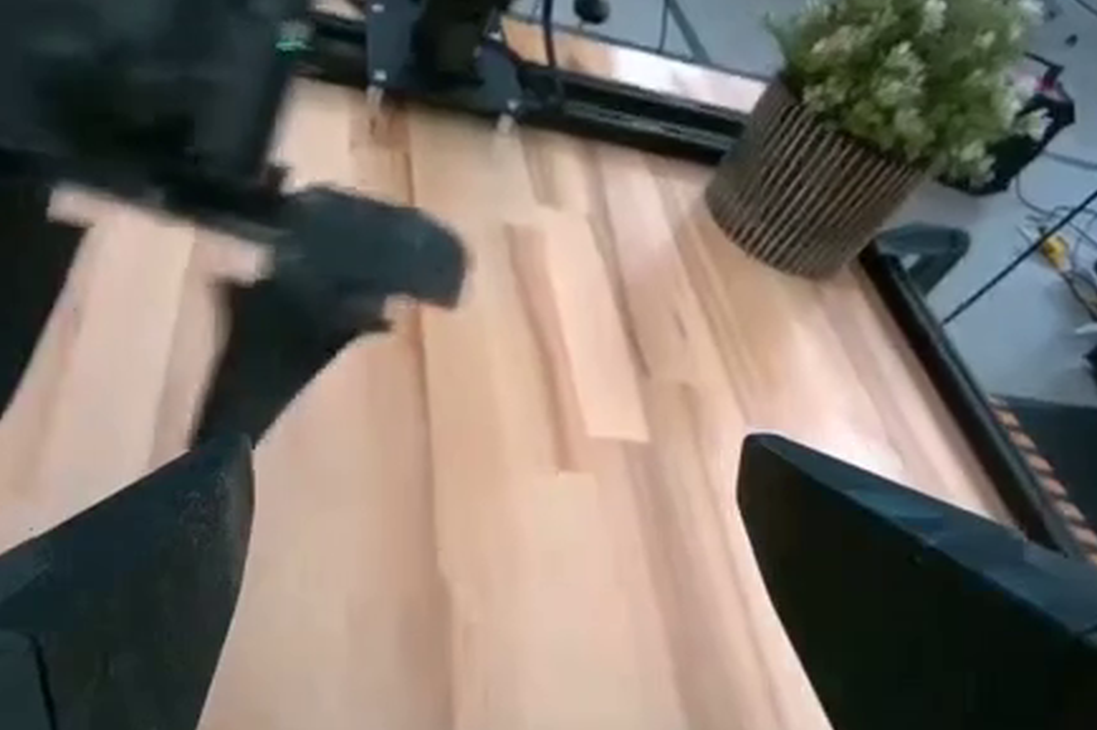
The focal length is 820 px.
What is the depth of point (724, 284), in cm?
60.7
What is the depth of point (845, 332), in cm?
61.2
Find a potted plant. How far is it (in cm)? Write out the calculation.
Pixel: (883, 112)
Edge pixels: (802, 12), (926, 178)
Apparent span = sqrt((926 - 802)^2 + (178 - 12)^2) = 207 px
Physical span ≈ 14.4 cm
Depth = focal length * physical span / apparent span = 820 * 14.4 / 207 = 57.0 cm
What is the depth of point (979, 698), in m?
0.068
